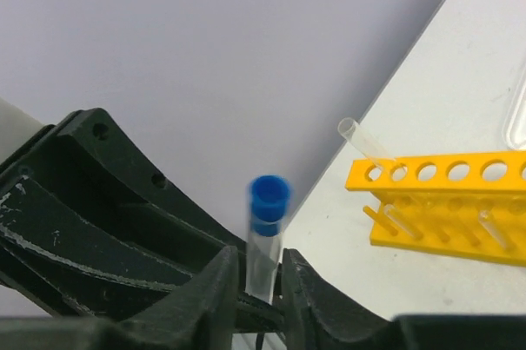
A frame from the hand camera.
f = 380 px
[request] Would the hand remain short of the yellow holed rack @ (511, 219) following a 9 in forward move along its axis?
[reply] no
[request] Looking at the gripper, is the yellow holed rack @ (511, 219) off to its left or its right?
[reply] right
